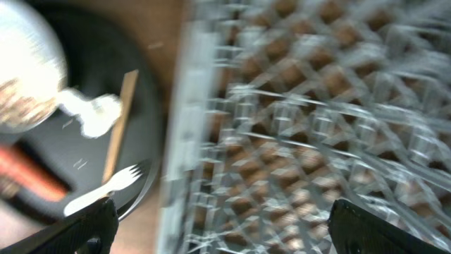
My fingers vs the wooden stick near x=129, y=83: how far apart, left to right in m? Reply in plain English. Looks like 0.141 meters left.
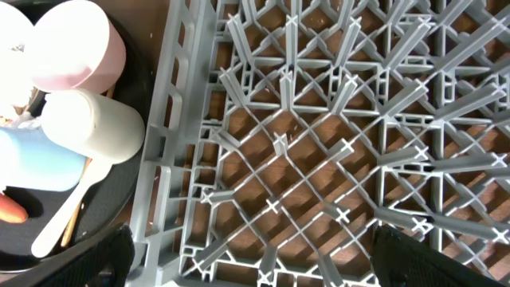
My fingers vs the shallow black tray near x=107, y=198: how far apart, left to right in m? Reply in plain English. Looks like 0.181 meters left.
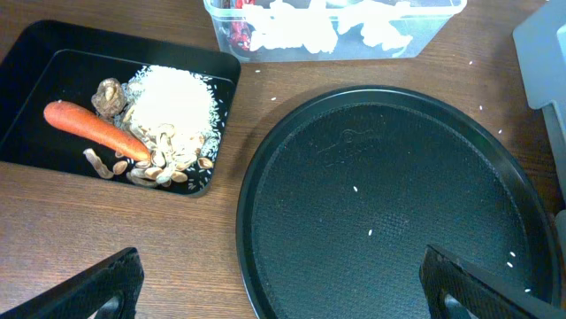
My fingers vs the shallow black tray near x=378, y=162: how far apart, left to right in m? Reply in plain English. Looks like 0.119 meters right.
